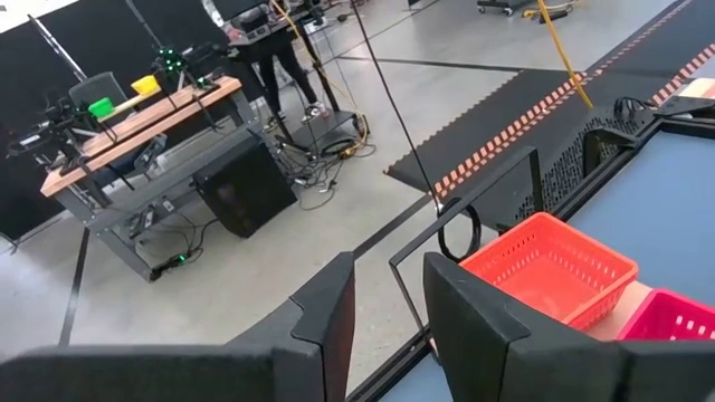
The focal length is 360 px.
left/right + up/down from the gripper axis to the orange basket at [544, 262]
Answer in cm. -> Move 19.4 cm right and 14.3 cm down.
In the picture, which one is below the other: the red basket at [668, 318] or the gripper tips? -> In the picture, the red basket at [668, 318] is below the gripper tips.
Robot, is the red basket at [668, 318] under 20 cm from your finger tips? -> no
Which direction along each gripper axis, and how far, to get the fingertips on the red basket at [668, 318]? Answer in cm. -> It's 24.1 cm right, 13.2 cm down and 14.7 cm forward in the gripper's frame.
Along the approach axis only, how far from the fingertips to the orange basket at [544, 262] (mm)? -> About 258 mm, forward only.
